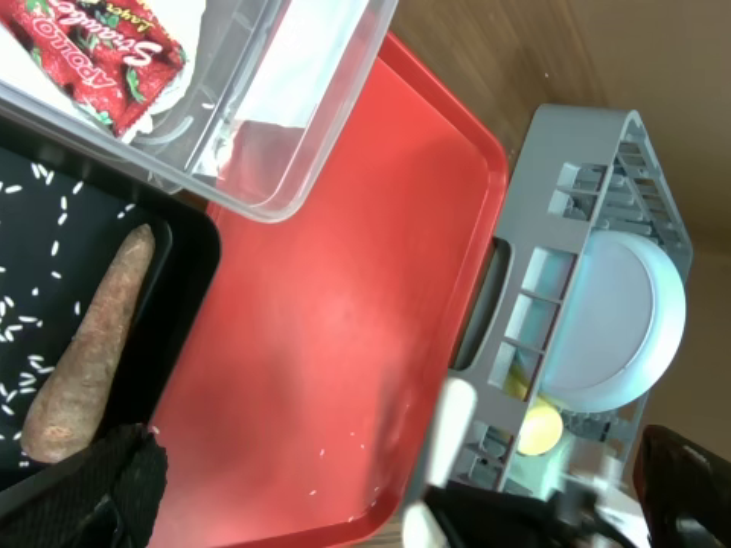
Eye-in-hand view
**do i go right to grab the brown stick at (x=66, y=413)? True or false?**
false

**how far do I still have to push forward to be even with the red wrapper at (x=99, y=44)
(in centimetres) Answer in a sentence.**
Depth-wise, along the approach, the red wrapper at (x=99, y=44) lies in front of the fingers by 17 centimeters.

**Looking at this frame, should the TCP go left to align with the red wrapper at (x=99, y=44)? True or false?**
true

**Approach-axis distance from fingertips to the red tray at (x=293, y=420), please. (in centimetres) Answer in a sentence.**
Along where the gripper points, the separation between its tips and the red tray at (x=293, y=420) is 22 centimeters.

**How far forward is the brown stick at (x=66, y=413), measured from the fingertips along where the gripper points, in centimetres? Answer in a sentence.**
Along the tool axis, the brown stick at (x=66, y=413) sits beyond the tool tip by 11 centimeters.

**side-to-side offset of the red tray at (x=293, y=420) from fingertips
(in centimetres) Answer in a sentence.**
Laterally, the red tray at (x=293, y=420) lies away from the gripper tips by 8 centimeters to the left.

